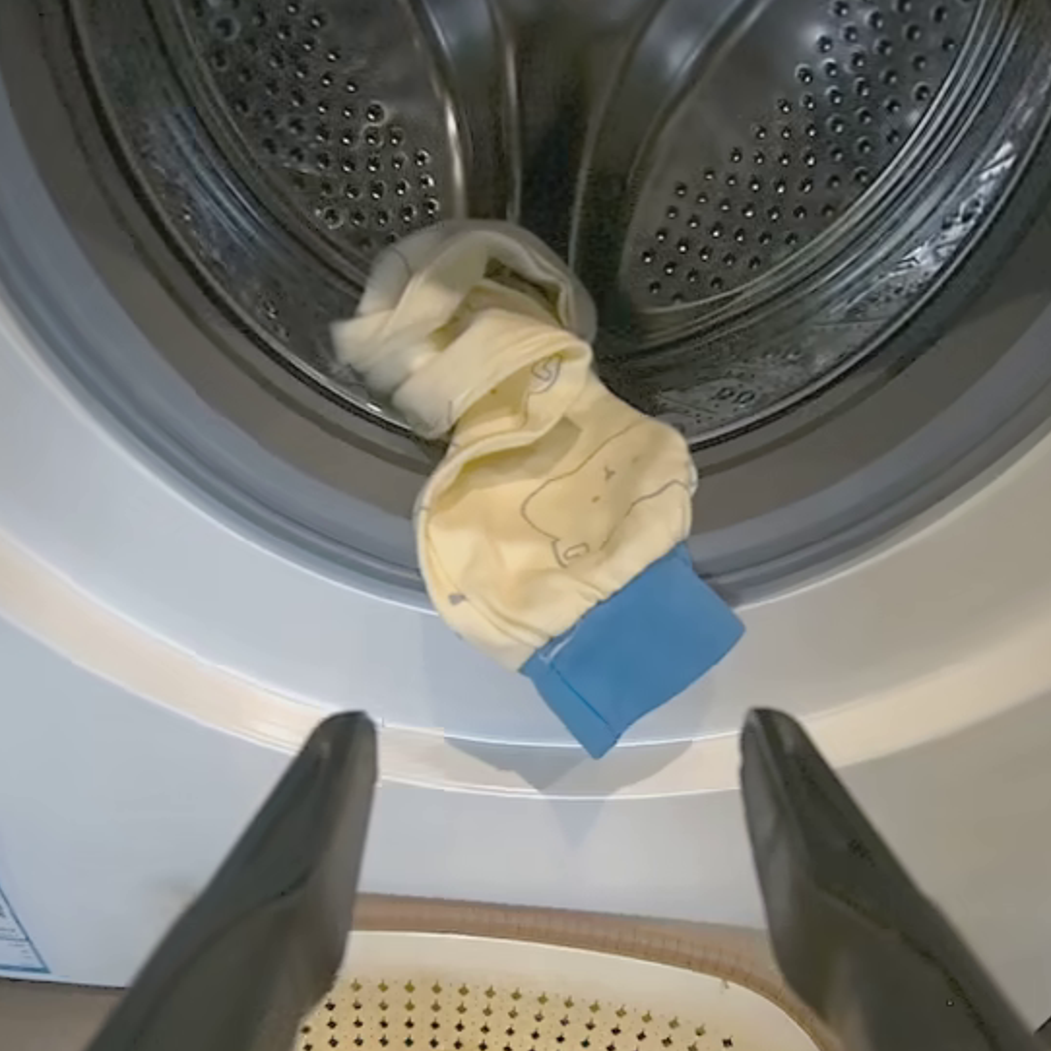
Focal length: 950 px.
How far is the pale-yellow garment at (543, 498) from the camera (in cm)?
34.4
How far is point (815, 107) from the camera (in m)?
0.52
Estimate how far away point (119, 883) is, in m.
0.44
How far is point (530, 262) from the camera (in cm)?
35.9
